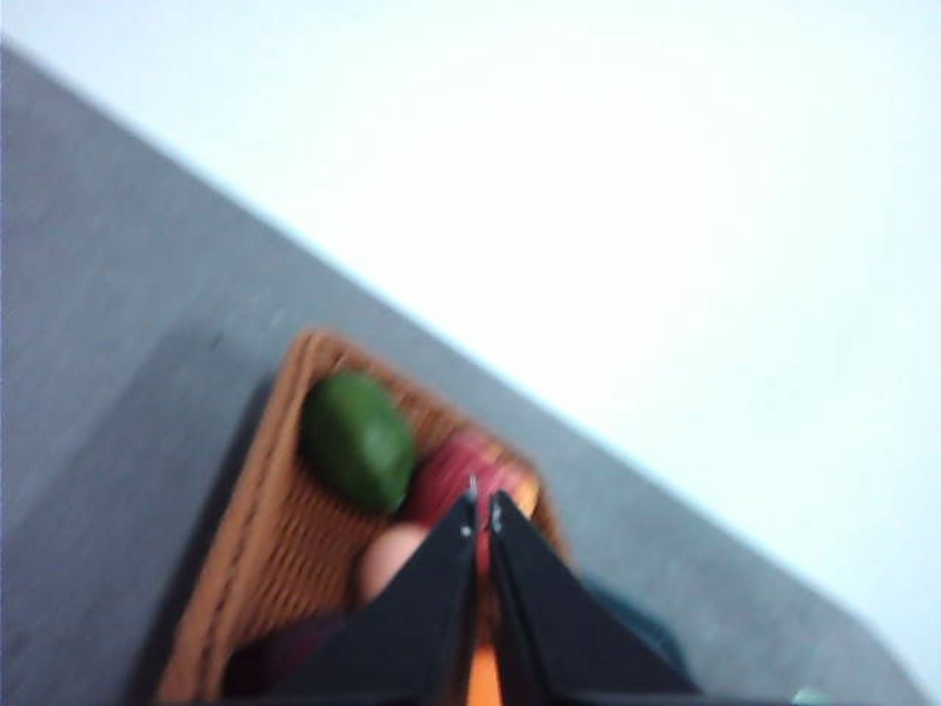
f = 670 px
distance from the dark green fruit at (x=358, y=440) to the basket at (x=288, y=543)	0.063 metres
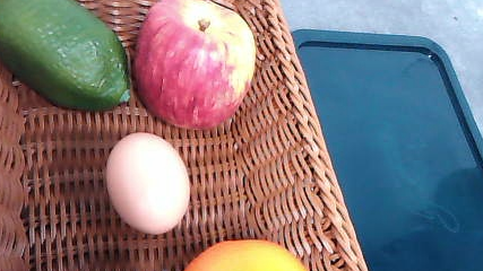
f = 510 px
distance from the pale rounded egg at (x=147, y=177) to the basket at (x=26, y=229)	0.070 metres
